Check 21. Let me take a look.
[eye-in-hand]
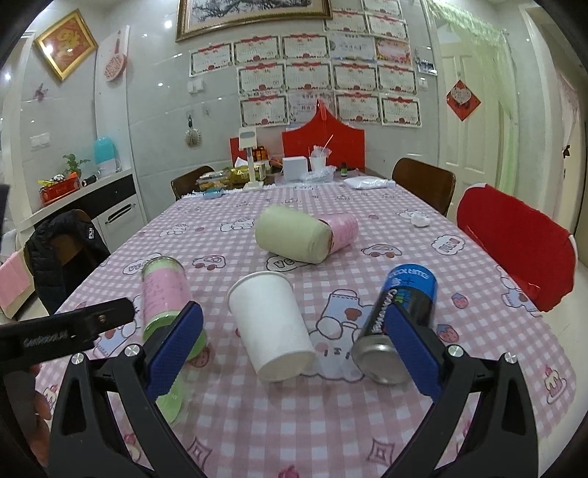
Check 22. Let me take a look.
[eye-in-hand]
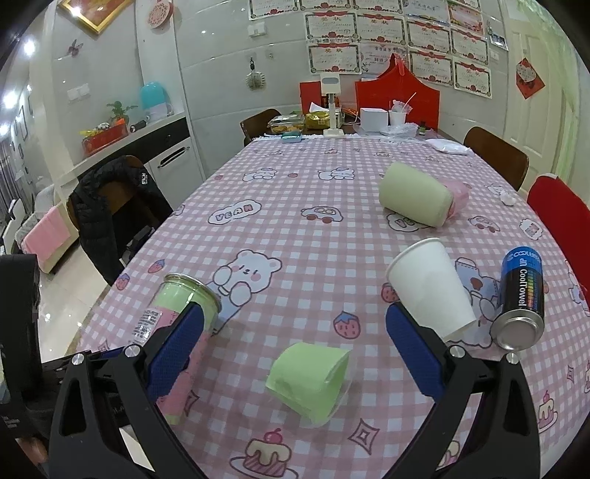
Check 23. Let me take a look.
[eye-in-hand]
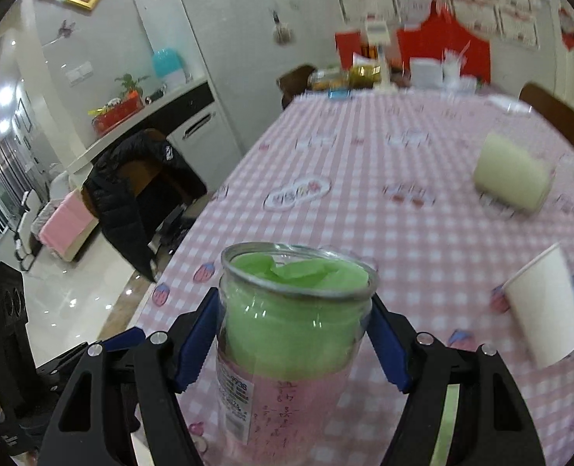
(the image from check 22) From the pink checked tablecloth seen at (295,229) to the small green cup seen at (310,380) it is 24 cm.
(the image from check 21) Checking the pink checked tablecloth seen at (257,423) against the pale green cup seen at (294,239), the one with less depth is the pink checked tablecloth.
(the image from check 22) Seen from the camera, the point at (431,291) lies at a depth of 17 cm.
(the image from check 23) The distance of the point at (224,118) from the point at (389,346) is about 158 cm.
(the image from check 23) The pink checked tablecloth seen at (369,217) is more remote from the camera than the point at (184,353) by 20 cm.
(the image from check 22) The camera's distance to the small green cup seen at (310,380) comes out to 12 cm.
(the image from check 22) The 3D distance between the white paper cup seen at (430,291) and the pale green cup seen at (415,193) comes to 17 cm.
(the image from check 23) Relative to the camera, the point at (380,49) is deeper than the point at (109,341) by 35 cm.
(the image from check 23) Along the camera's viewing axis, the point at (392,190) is 29 cm out.
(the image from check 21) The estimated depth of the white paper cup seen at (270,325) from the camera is 18 cm.
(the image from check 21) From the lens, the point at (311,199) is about 65 cm away.
